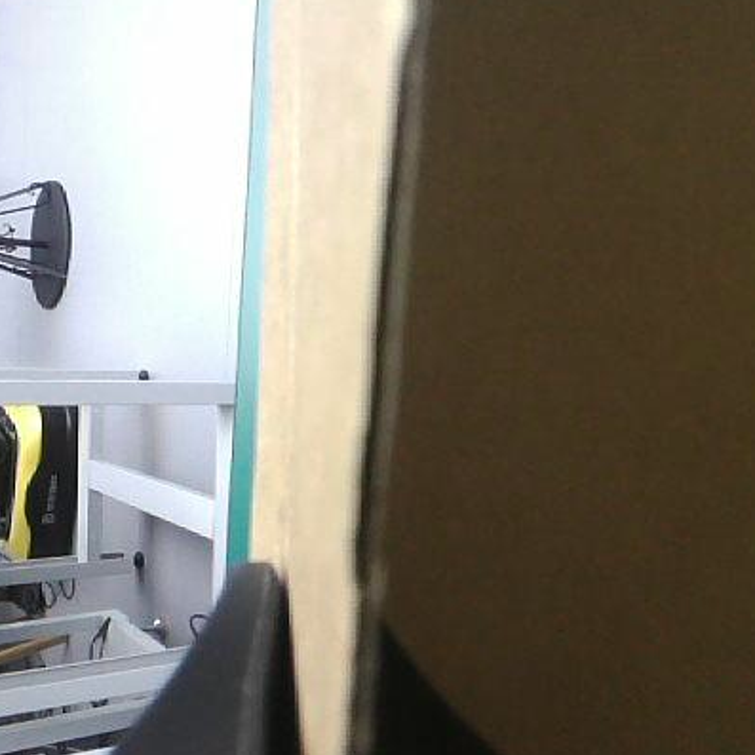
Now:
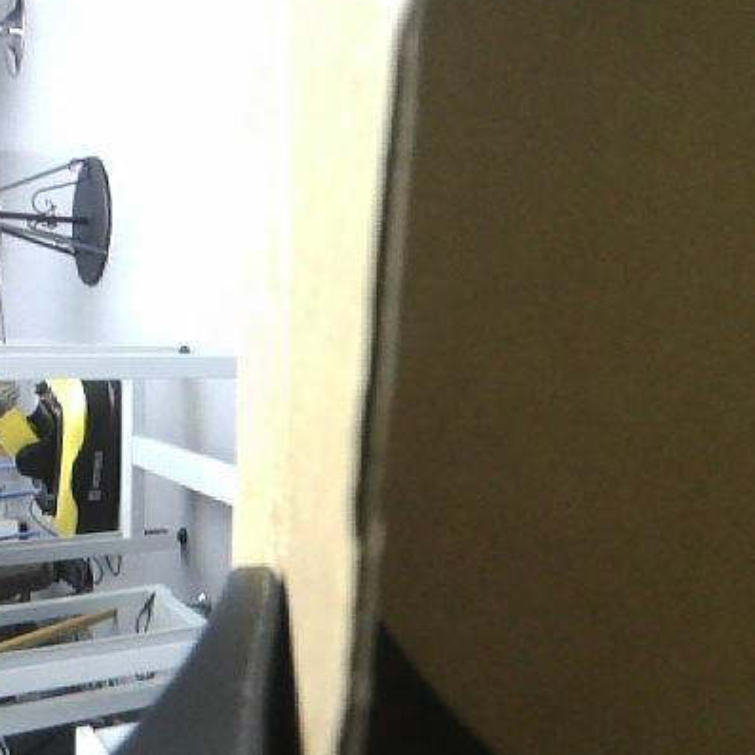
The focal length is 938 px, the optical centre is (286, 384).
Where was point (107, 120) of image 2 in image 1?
[67, 145]
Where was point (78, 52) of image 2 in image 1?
[39, 76]
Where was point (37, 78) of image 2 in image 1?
out of view
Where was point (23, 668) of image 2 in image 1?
out of view
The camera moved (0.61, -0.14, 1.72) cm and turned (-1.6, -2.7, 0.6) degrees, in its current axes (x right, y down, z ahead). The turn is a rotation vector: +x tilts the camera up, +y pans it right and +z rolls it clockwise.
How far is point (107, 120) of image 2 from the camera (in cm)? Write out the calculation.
Same point in image 1: (67, 145)
Lens distortion: small
Without the rotation = (67, 145) rotated by (1.6, 2.7, -0.6) degrees = (109, 121)
Disparity in x = 109 - 107 = 2 px, too small to triangulate
Depth by eye ≈ 330.9 cm
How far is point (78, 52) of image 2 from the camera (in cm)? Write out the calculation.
Same point in image 1: (39, 76)
Lens distortion: small
Without the rotation = (39, 76) rotated by (1.6, 2.7, -0.6) degrees = (80, 53)
Disparity in x = 80 - 78 = 2 px, too small to triangulate
Depth by eye ≈ 359.6 cm
